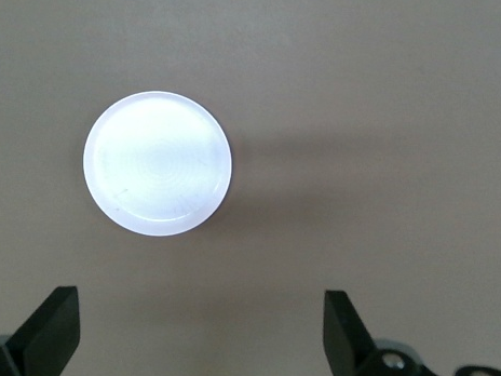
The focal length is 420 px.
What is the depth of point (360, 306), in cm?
57.3
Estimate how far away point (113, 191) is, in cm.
53.9
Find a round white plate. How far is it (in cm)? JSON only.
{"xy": [159, 164], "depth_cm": 53.6}
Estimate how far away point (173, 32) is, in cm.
51.3
